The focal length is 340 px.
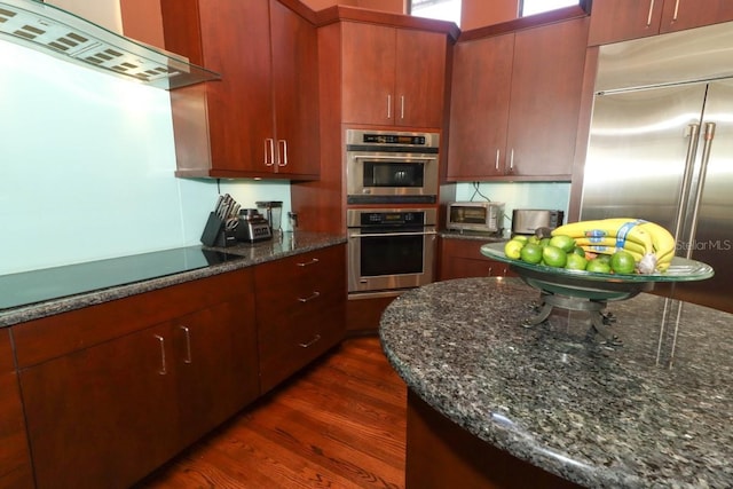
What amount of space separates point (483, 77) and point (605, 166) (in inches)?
45.1

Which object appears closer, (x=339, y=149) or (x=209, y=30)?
(x=209, y=30)

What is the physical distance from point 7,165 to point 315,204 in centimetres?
166

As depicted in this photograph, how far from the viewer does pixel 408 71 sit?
2500mm

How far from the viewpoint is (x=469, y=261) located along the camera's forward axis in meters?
2.70

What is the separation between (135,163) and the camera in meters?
1.77

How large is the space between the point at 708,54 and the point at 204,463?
11.0 feet

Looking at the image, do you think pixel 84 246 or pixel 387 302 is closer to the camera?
pixel 84 246

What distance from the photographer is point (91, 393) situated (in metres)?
1.14

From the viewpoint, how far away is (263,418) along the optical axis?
1.86 metres

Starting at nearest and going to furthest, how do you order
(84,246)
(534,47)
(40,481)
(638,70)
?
(40,481), (84,246), (638,70), (534,47)

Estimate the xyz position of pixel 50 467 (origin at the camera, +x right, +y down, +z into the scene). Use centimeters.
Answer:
(-100, 71, 106)

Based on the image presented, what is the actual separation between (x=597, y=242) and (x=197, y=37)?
76.4 inches

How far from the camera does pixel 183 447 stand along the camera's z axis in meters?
1.46

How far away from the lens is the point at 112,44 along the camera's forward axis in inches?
52.7

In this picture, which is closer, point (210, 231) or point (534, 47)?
point (210, 231)

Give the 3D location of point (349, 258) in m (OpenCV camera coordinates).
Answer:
(-0.13, 0.10, 2.56)

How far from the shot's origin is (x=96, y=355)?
115 cm

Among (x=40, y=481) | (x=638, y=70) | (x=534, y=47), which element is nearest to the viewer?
(x=40, y=481)

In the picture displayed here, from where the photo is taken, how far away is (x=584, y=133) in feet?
7.29

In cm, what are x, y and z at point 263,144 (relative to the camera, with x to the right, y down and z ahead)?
(-63, -61, 207)

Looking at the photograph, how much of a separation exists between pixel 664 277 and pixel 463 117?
237 centimetres

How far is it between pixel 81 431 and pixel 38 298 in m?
0.47
